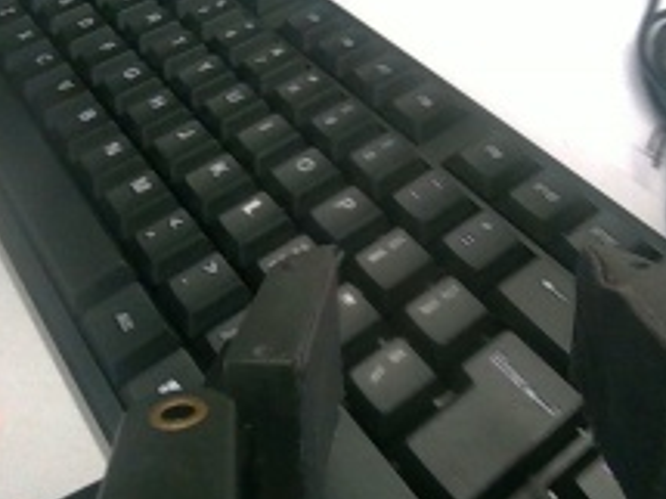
**Depth of the spot at (63,100) from the viewer? Answer in a sentence.**
As far as I can tell, the spot at (63,100) is 21.5cm from the camera.

**Depth of the spot at (460,20) from the viewer? Answer in a sentence.**
As far as I can tell, the spot at (460,20) is 25.4cm from the camera.

**Depth of the spot at (171,274) from the viewer? Answer in a sentence.**
As far as I can tell, the spot at (171,274) is 16.8cm from the camera.

**Depth of the spot at (562,361) from the viewer? Answer in a sentence.**
As far as I can tell, the spot at (562,361) is 13.7cm from the camera.

**Depth of the spot at (388,481) from the viewer? Answer in a sentence.**
As far as I can tell, the spot at (388,481) is 12.7cm from the camera.

**Depth of the spot at (13,119) from the viewer? Answer in a sentence.**
As far as I can tell, the spot at (13,119) is 21.5cm from the camera.

